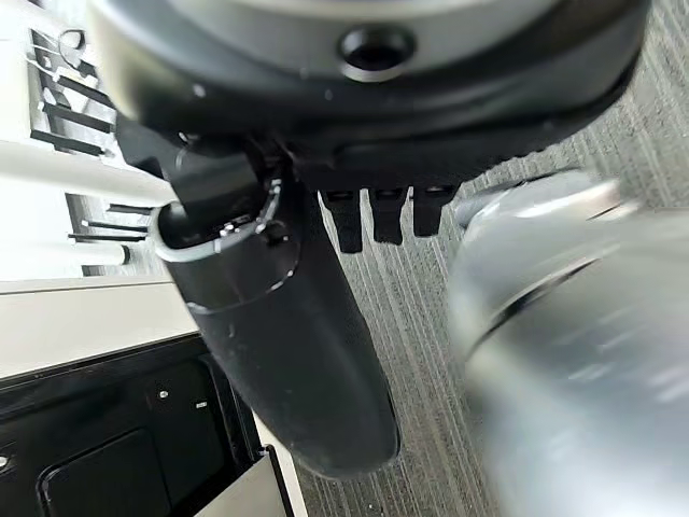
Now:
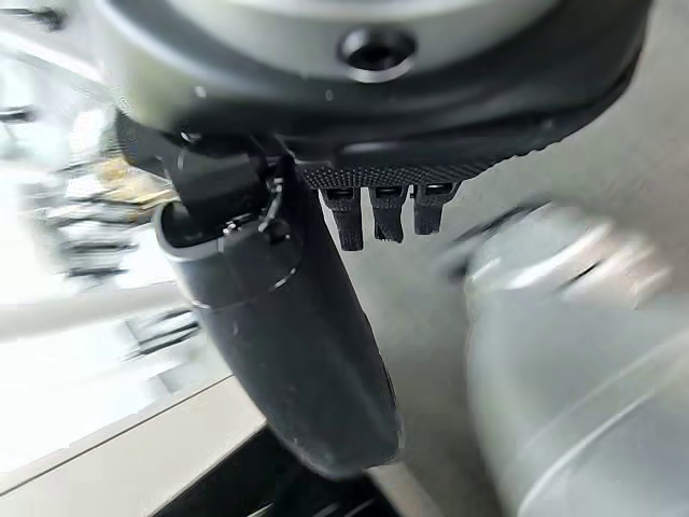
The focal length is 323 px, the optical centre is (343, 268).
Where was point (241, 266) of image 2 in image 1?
on the gripper
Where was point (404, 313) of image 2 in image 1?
hidden
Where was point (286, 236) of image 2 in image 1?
on the gripper
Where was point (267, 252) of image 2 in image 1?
on the gripper
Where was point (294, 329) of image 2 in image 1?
on the gripper
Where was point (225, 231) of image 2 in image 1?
on the gripper
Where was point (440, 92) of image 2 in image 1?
on the gripper
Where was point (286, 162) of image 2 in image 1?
on the gripper
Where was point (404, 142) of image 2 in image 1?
on the gripper
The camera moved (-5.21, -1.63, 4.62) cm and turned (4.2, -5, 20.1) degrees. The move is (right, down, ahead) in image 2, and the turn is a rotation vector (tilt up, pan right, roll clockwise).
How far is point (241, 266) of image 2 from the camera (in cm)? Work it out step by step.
Same point in image 1: it moves with the camera, so can't triangulate
Estimated depth ≈ 6.4 cm
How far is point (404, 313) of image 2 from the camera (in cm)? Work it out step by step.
Same point in image 1: hidden, so can't triangulate
Estimated depth ≈ 68.4 cm
